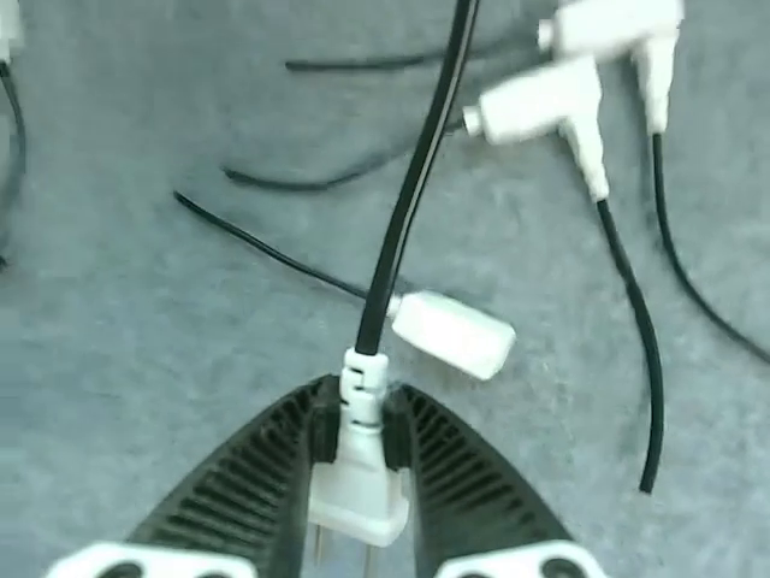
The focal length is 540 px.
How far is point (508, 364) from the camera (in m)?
0.25
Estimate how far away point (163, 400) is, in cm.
27.9
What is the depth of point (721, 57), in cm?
23.5
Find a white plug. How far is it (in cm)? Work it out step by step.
Location: (452, 331)
Edges: (435, 357), (461, 302)
Apparent span = √((461 - 435)² + (357 - 302)²) = 61 px
Actual span ≈ 2.7 cm
Depth = focal length × actual span / apparent span = 540 × 2.7 / 61 = 23.9 cm
